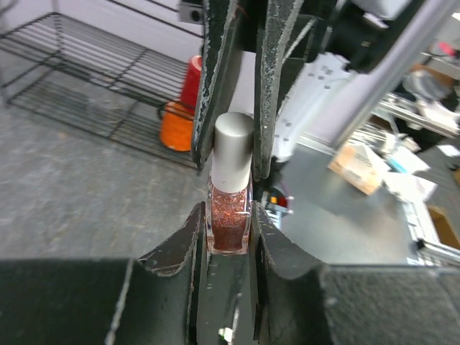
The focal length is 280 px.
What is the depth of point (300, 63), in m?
0.153
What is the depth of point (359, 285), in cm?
3.8
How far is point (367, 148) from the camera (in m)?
0.747
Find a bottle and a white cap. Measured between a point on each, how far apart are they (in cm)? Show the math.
Bottle: pixel (228, 200), depth ≈ 12.0 cm
White cap: pixel (232, 154), depth ≈ 10.5 cm
Gap across the image ≈ 1.9 cm
Depth gap = 12.0 - 10.5 = 1.5 cm
Total distance = sqrt(gap across the image^2 + depth gap^2) = sqrt(1.9^2 + 1.5^2) = 2.4 cm
